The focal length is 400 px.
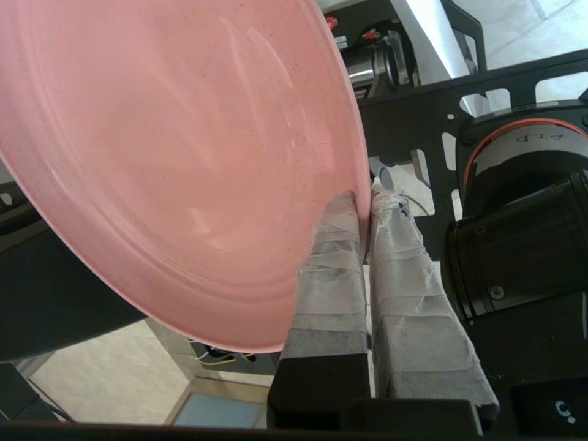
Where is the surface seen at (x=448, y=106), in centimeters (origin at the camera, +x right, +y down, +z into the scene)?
(12.0, -8.9, 29.5)

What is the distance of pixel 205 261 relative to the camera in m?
0.224

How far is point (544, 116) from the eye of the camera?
257mm

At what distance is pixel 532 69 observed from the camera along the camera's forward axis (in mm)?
261

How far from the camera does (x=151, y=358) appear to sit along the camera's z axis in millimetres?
2775

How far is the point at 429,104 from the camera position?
0.990 feet

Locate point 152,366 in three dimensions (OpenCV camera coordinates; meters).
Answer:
(-0.984, 1.024, 2.828)

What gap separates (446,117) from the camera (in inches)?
11.82

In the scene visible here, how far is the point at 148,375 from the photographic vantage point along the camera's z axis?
2.947m

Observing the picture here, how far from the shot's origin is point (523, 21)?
88.0cm

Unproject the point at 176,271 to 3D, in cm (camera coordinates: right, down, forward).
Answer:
(-6.5, 2.9, 22.6)

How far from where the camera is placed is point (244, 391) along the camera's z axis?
2.435 meters
